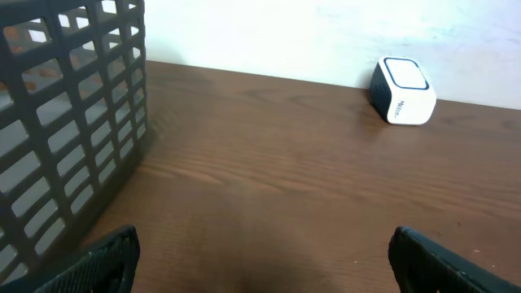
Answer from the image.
Q: tcp to the labelled container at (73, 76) along the approach axis, how far
A: approx. 111 millimeters
Q: In this picture, the labelled container is left of the gripper or right?
A: left
